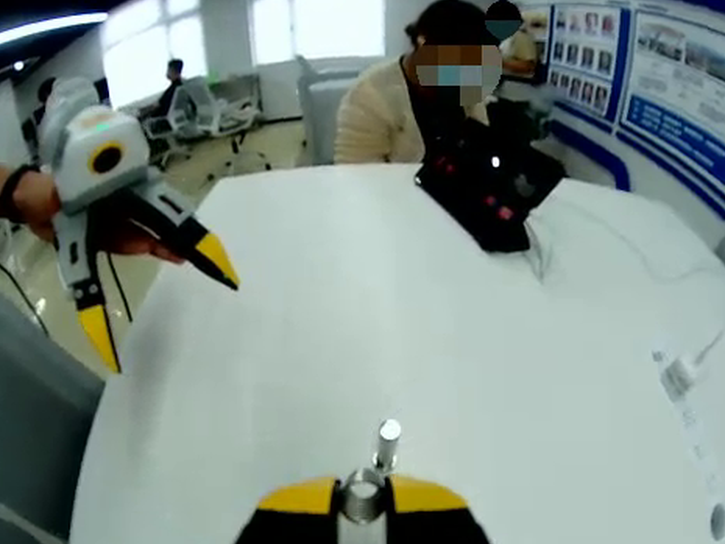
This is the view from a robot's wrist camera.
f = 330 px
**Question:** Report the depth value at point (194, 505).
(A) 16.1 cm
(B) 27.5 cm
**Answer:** (A)

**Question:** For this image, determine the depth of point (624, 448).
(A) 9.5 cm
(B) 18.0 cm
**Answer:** (B)

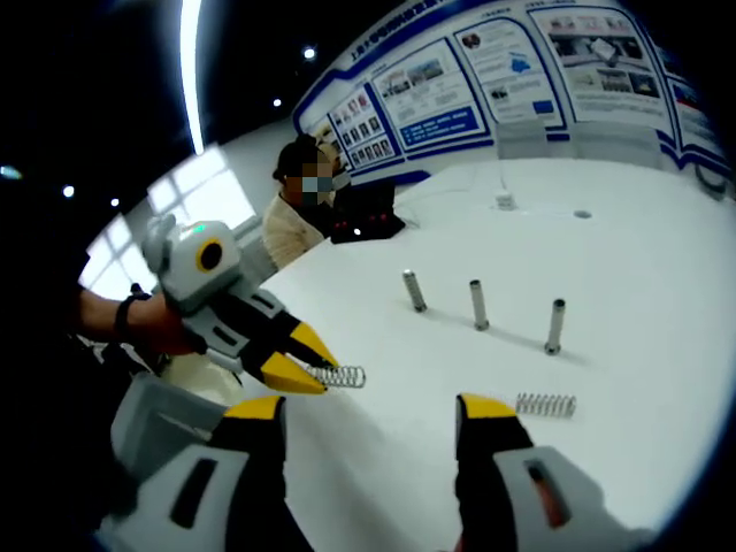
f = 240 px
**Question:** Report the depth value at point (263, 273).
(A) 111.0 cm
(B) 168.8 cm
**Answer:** (A)

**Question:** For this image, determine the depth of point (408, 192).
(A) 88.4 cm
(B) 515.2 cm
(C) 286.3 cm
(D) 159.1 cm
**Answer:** (A)

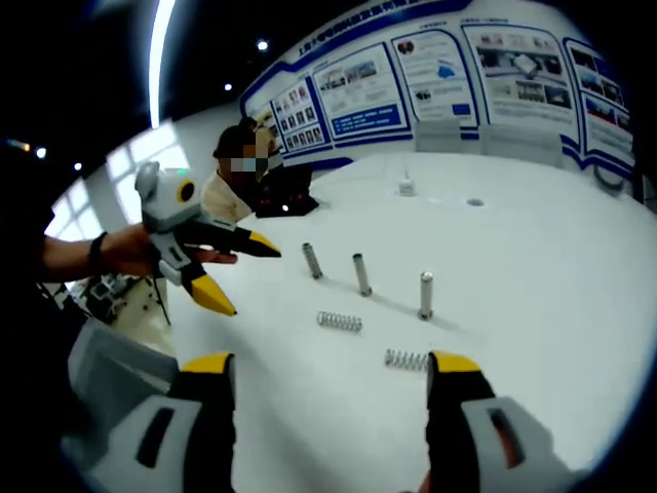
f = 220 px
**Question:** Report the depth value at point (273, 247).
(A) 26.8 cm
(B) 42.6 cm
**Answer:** (A)

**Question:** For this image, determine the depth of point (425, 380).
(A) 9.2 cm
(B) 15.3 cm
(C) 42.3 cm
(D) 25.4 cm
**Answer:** (B)

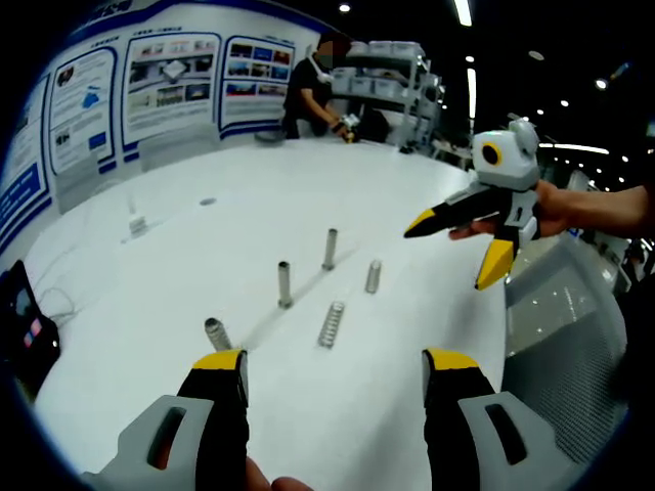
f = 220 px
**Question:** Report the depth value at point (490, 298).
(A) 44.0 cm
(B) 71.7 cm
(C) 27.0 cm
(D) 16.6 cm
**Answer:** (C)

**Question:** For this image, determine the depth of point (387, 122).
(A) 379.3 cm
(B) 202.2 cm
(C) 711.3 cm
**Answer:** (B)

